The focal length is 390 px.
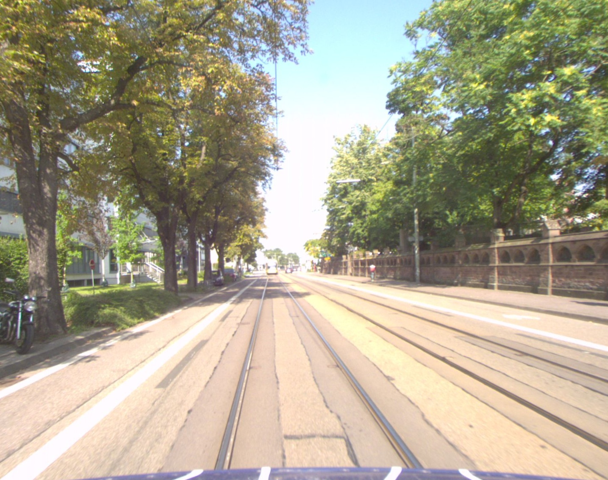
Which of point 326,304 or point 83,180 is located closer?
point 83,180

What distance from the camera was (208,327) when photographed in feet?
34.5

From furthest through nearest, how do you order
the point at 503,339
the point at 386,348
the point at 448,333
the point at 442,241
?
the point at 442,241
the point at 448,333
the point at 503,339
the point at 386,348

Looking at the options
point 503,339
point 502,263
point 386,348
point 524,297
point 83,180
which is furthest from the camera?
point 502,263

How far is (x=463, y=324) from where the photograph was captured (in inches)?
411

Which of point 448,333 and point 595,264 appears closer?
point 448,333

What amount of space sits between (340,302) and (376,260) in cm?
2326

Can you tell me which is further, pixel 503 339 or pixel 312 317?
pixel 312 317

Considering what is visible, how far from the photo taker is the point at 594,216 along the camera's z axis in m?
20.8

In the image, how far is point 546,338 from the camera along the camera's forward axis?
8.50m

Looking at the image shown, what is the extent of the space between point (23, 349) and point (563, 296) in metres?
16.7

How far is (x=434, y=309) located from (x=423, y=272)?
1423cm

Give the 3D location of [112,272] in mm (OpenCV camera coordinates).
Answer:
(-19986, 3378, 38114)

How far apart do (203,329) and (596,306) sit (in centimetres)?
1204

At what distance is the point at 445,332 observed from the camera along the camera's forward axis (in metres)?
9.27

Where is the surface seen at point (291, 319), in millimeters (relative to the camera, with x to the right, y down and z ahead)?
(-434, 2496, 11877)

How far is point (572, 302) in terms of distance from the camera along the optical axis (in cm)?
1382

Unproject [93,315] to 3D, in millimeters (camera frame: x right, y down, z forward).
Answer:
(-5996, 2126, 10237)

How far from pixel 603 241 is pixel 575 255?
1268 millimetres

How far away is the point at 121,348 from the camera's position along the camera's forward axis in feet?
26.6

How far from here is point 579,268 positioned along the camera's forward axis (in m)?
14.2

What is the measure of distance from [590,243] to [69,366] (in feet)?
51.4

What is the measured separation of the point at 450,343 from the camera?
8079 mm
